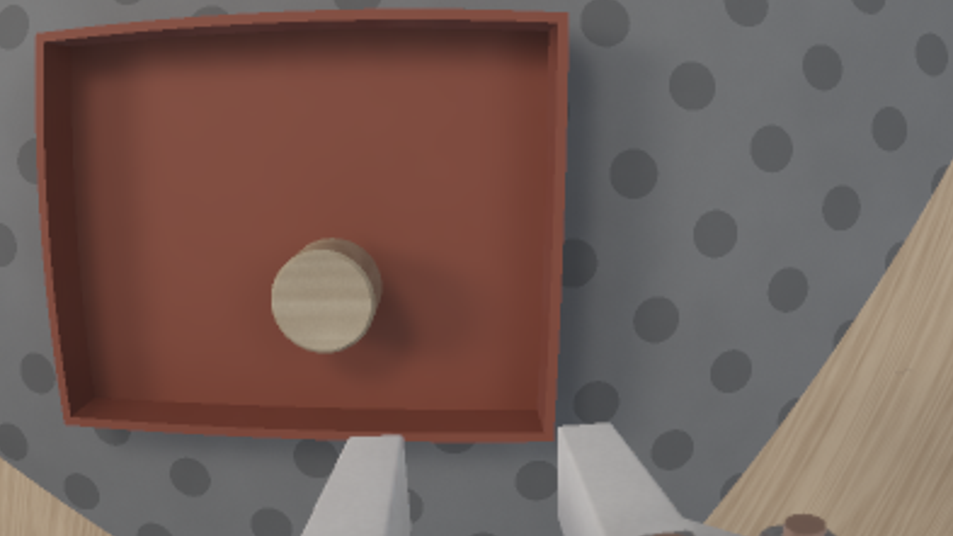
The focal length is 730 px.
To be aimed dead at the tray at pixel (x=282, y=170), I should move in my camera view up.
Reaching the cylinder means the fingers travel 0.03 meters left, 0.02 meters up and 0.07 meters forward.
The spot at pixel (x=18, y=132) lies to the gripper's left.
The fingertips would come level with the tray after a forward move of 0.09 meters.
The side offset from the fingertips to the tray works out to 0.05 meters left.
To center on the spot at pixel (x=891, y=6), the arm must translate right.
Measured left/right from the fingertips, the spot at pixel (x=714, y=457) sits 0.08 meters right.
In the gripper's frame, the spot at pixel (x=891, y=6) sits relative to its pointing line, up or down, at 0.10 meters up.
